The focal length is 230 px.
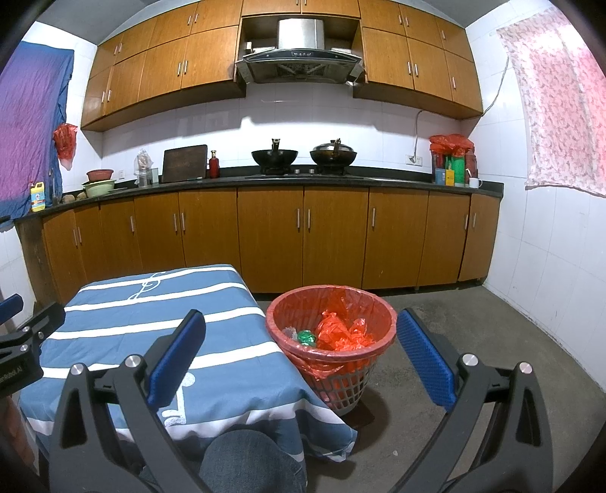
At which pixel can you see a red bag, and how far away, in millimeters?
(330,338), 431 millimeters

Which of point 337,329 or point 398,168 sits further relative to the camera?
point 398,168

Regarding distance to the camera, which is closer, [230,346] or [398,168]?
[230,346]

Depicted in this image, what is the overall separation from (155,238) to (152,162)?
0.729 metres

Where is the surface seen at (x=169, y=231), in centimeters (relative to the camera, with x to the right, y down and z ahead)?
(-83.0, -9.8, 129.8)

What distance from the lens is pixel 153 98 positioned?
1.207 meters

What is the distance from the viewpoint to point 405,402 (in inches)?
26.37

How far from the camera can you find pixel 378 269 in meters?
1.406

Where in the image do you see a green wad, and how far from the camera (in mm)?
(306, 338), 484 mm

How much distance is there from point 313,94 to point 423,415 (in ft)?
6.940

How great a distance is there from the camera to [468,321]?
3.579 feet

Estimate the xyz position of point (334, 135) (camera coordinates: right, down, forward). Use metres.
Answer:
(0.260, -0.883, 1.679)

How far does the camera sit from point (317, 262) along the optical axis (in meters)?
1.382

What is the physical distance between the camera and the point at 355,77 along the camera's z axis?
1425 millimetres

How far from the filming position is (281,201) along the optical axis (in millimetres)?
1274

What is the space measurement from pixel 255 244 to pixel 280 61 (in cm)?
122.0

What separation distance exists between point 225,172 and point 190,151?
1.208ft

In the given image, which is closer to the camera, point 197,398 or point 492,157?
point 197,398

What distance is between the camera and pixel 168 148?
5.432 ft
